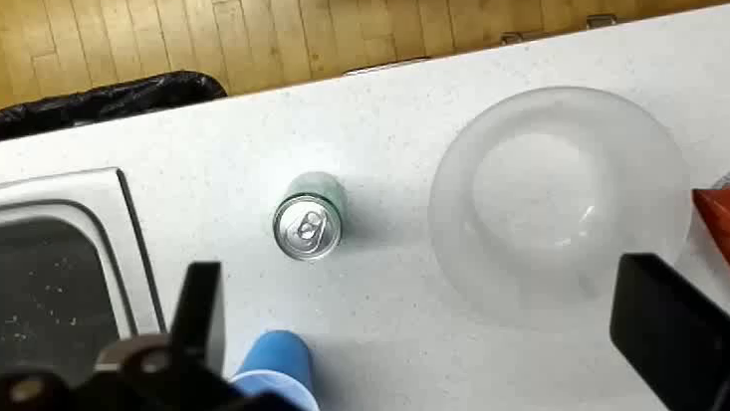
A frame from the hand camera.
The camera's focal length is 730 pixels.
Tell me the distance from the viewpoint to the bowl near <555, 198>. Looks like 67.8 centimetres.
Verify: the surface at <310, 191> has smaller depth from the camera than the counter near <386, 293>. yes
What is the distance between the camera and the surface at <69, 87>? Close to 151.4 centimetres.
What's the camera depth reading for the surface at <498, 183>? Depth: 67.4 centimetres.
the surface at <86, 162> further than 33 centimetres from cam yes
